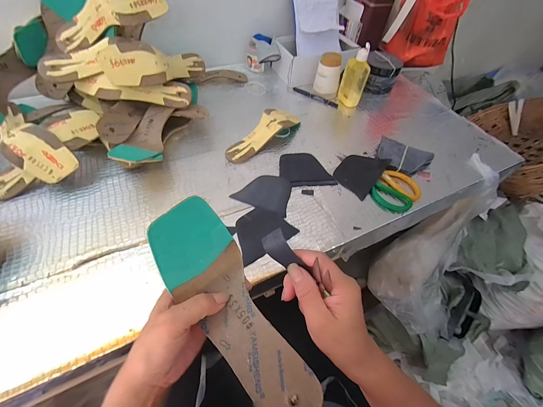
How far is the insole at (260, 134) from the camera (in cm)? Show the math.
Edges: (286, 112), (236, 163)
True size ≈ 17.0 cm
Size in pixels = sqrt((286 - 236)^2 + (163 - 112)^2) = 71 px
Focal length ≈ 250 px
Distance from the camera = focal length * true size / size in pixels = 250 * 17.0 / 71 = 59.9 cm
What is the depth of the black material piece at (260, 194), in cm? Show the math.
Edges: (229, 195), (286, 215)
True size ≈ 12.2 cm
Size in pixels = sqrt((286 - 229)^2 + (215 - 195)^2) = 60 px
Distance from the camera = focal length * true size / size in pixels = 250 * 12.2 / 60 = 50.8 cm
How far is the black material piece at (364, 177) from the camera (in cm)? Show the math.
Edges: (389, 160), (358, 198)
True size ≈ 10.7 cm
Size in pixels = sqrt((389 - 358)^2 + (198 - 160)^2) = 49 px
Distance from the camera = focal length * true size / size in pixels = 250 * 10.7 / 49 = 54.6 cm
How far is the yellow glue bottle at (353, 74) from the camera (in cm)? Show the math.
Edges: (368, 41), (345, 106)
True size ≈ 18.5 cm
Size in pixels = sqrt((368 - 345)^2 + (106 - 41)^2) = 69 px
Distance from the camera = focal length * true size / size in pixels = 250 * 18.5 / 69 = 67.0 cm
